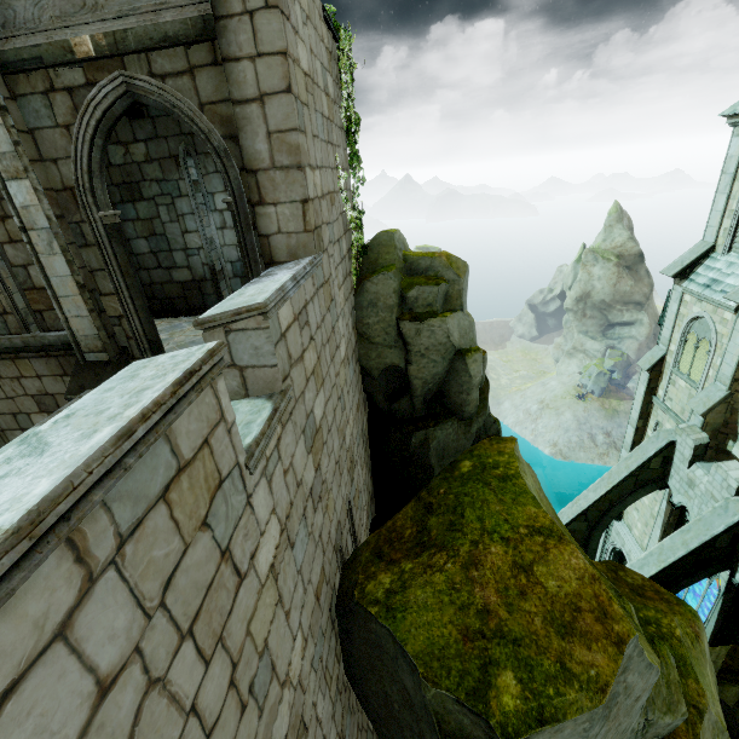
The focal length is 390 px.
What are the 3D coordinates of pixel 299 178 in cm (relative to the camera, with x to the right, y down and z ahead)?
(-83, -225, 460)

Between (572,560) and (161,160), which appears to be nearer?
(572,560)

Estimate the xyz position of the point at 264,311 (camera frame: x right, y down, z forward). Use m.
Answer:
(-0.87, -0.47, 3.17)

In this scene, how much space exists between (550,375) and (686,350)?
62.1 meters

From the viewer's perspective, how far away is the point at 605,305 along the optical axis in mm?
67768

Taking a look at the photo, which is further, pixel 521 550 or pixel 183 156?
pixel 183 156

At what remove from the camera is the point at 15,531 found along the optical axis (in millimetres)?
1123

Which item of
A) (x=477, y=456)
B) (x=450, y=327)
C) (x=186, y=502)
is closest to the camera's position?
(x=186, y=502)

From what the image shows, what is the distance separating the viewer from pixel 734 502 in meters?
13.7

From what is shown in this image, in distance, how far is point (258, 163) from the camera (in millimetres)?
4567

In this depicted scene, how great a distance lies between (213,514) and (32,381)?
23.0ft

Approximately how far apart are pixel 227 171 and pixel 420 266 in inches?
166

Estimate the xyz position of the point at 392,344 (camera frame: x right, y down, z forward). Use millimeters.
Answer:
(470, -524, 8087)

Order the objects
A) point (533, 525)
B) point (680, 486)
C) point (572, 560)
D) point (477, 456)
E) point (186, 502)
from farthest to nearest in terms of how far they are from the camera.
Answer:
point (680, 486) > point (477, 456) > point (533, 525) > point (572, 560) > point (186, 502)

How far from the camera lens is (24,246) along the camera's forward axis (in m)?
5.87

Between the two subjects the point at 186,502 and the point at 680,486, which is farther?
the point at 680,486

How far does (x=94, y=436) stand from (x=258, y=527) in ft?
5.24

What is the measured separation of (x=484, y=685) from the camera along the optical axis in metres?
3.43

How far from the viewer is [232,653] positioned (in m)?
2.38

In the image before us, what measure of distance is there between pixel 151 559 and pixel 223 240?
8162mm

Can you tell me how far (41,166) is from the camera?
16.8ft

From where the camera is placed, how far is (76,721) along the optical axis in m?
1.30

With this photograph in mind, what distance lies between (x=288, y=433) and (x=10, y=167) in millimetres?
5218
